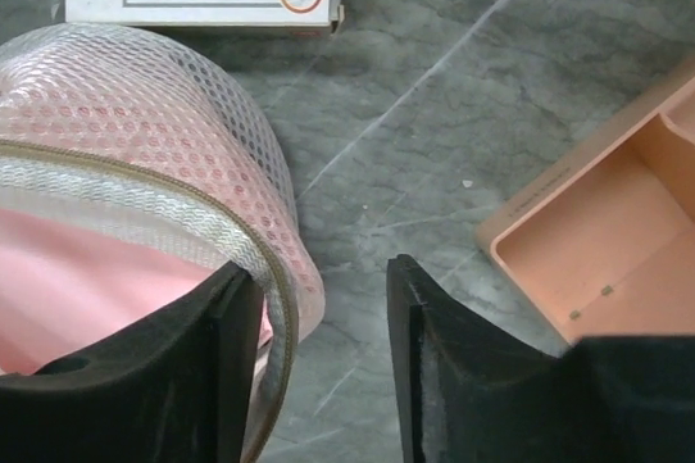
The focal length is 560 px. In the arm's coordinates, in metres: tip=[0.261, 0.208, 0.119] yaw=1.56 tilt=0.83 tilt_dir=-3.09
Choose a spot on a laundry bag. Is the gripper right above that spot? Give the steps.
Laundry bag: at (28, 199)
Where the gripper would land: (351, 226)
Gap right in the picture ≈ -0.076 m
Gap up in the picture ≈ 0.018 m
Picture right, in the arm's axes = (cos(yaw), sin(yaw)) = (cos(1.56), sin(1.56)) = (0.011, 1.000)
Picture up, in the arm's axes = (-sin(yaw), cos(yaw)) = (-1.000, 0.011)
Move = gap right * picture right + gap up * picture up = -0.076 * (0.011, 1.000) + 0.018 * (-1.000, 0.011) = (-0.019, -0.076) m
Target = tip + move = (0.261, 0.208) + (-0.019, -0.076) = (0.242, 0.132) m
Length of the move = sqrt((-0.019)^2 + (-0.076)^2) = 0.078 m
Lined up (within 0.02 m)? 0.078 >= 0.02, so no
